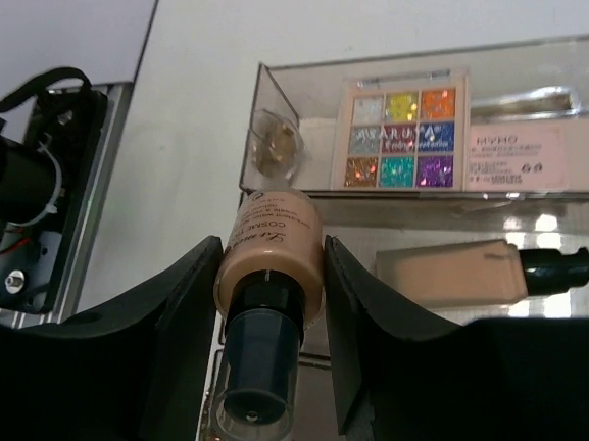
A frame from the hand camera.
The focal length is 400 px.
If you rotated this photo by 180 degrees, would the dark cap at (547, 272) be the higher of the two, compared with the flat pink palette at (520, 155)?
yes
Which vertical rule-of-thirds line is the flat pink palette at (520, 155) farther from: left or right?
left
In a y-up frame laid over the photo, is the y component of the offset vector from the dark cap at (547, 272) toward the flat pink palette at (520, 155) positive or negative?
positive
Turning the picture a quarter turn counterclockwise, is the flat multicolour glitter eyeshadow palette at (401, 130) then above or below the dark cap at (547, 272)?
below
